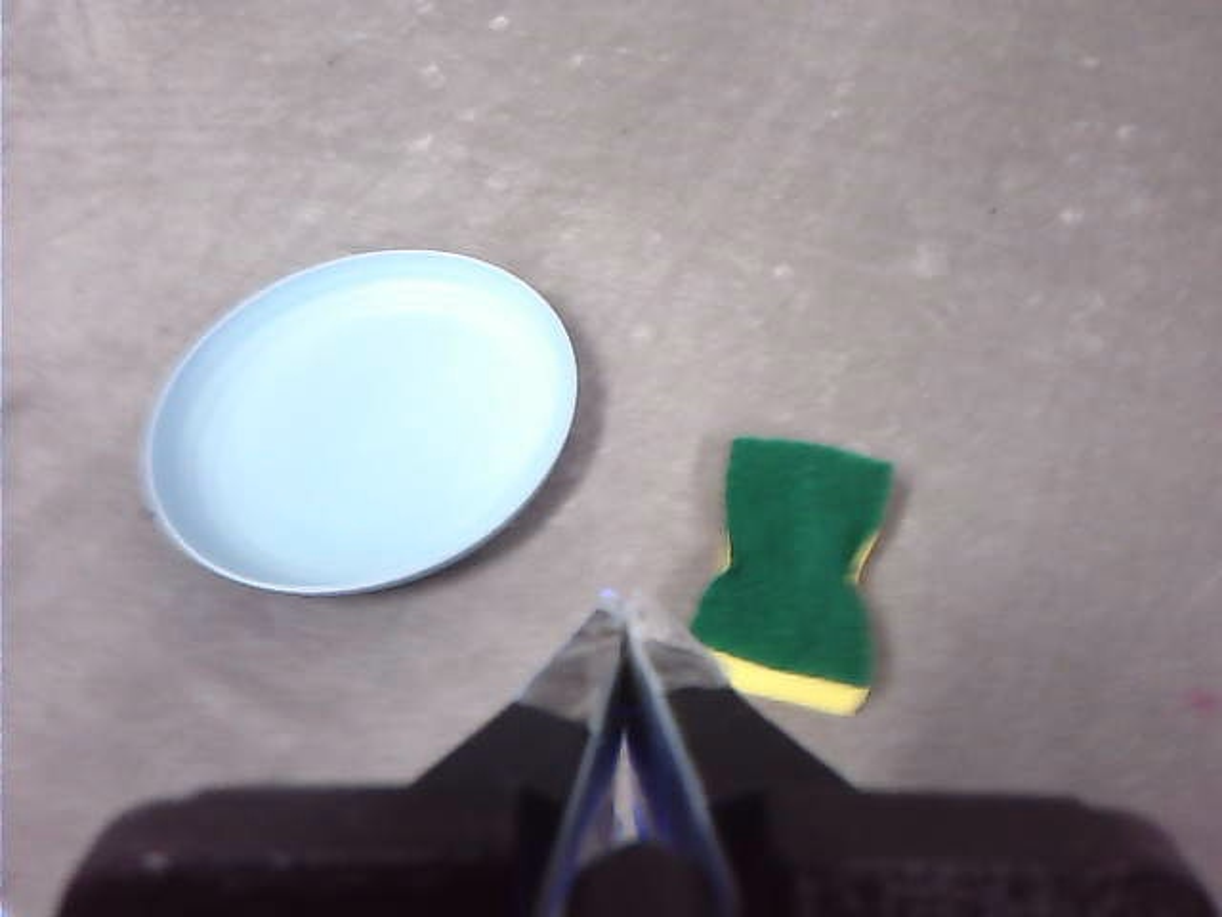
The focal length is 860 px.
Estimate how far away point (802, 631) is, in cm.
31.5
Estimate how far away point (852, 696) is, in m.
0.31
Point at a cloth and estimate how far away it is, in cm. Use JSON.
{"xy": [797, 568], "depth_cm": 32.7}
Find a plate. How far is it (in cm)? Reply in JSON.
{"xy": [361, 417], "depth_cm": 41.9}
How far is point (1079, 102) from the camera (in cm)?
52.3
